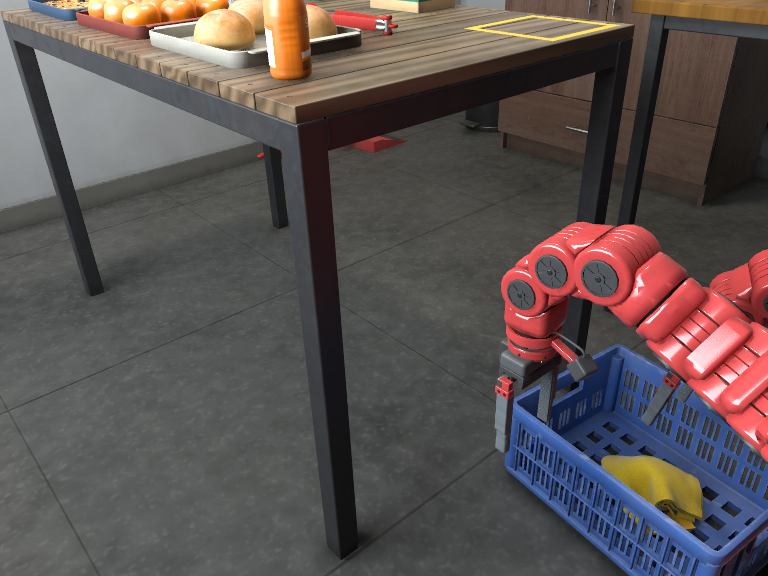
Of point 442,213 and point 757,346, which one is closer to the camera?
point 757,346

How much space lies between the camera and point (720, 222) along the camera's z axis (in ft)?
7.00

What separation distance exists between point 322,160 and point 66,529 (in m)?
0.85

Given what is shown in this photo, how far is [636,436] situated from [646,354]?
0.31 m

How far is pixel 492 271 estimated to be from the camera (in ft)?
6.24

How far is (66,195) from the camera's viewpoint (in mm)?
1701

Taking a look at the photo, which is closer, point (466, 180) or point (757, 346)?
point (757, 346)

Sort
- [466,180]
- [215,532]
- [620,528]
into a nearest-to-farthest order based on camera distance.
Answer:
[620,528] → [215,532] → [466,180]

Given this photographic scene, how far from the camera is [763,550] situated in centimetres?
101.5

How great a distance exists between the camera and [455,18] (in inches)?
46.47

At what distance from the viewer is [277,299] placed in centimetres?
180.4

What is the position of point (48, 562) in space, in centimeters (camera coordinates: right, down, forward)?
(-56.3, 46.0, 109.5)

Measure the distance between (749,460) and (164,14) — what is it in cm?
135.1

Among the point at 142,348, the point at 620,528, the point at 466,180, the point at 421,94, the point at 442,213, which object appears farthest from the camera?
the point at 466,180

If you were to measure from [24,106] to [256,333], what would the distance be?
1217mm

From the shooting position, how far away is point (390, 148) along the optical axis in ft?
9.45

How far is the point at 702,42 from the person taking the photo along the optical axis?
2030mm

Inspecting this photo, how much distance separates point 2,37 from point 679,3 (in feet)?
6.36

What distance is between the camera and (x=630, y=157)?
1.49 m

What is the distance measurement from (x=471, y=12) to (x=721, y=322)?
83.4cm

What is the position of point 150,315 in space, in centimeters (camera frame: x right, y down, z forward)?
(-62.7, 7.4, 175.3)

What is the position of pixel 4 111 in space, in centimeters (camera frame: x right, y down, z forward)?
(-123.0, -57.2, 211.6)
